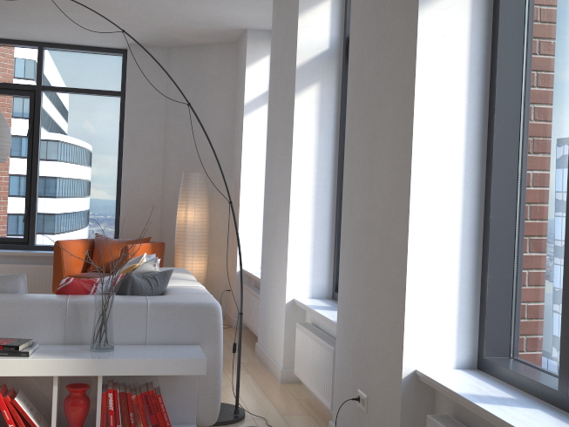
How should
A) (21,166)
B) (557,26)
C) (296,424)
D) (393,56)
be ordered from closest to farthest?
(557,26) → (393,56) → (296,424) → (21,166)

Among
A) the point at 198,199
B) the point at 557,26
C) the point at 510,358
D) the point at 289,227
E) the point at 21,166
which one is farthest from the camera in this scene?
the point at 21,166

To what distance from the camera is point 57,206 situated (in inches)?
359

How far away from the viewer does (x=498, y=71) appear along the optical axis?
325 cm

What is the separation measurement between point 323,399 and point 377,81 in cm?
195

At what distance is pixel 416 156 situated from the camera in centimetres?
324

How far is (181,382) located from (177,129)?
5.07 metres

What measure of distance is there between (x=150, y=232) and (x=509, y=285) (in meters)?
6.13

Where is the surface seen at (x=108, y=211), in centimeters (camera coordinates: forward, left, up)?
(923, 209, 3)

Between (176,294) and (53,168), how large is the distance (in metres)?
5.16

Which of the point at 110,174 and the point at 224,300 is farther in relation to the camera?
the point at 110,174

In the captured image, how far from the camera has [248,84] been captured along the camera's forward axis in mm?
7721

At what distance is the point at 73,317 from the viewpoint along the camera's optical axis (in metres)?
4.01

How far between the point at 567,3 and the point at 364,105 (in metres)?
1.19

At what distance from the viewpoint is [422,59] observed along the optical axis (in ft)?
10.6

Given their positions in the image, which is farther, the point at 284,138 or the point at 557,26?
the point at 284,138

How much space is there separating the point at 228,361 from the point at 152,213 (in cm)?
316

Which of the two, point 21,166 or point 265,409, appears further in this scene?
point 21,166

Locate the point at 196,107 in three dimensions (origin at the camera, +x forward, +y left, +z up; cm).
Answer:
(864, 98, 118)

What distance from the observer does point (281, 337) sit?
219 inches

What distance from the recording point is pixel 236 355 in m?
6.38

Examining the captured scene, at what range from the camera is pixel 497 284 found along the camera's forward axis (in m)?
3.27

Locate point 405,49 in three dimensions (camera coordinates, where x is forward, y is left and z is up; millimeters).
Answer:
(3355, -529, 717)
